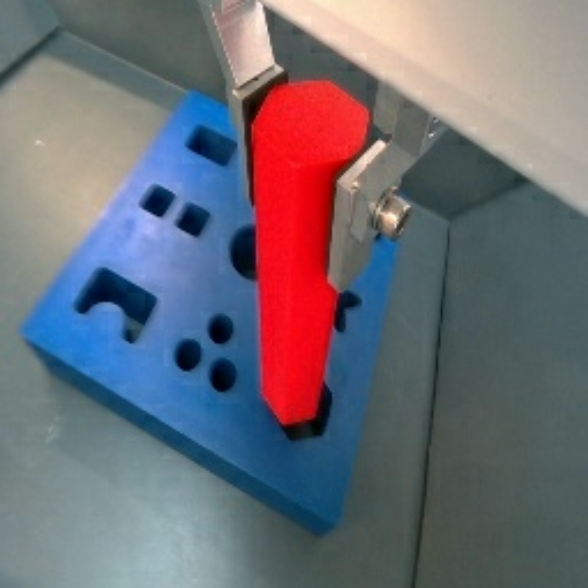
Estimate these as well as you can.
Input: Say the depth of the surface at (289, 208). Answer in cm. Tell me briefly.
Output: The camera is 12.1 cm from the surface at (289, 208).
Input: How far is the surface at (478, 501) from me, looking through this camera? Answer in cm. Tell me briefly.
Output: Approximately 25.0 cm.
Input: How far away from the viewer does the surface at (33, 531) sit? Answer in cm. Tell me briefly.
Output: Around 23.2 cm.
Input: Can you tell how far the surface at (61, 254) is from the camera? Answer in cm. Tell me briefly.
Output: Depth: 31.6 cm.
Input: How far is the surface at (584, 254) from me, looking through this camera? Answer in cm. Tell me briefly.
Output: It's about 28.4 cm away.
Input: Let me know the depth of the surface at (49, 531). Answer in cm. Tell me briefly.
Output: It's 23.3 cm away.
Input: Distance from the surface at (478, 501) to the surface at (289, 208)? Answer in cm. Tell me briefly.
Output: About 22.3 cm apart.
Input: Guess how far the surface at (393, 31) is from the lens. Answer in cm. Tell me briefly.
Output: Depth: 7.3 cm.
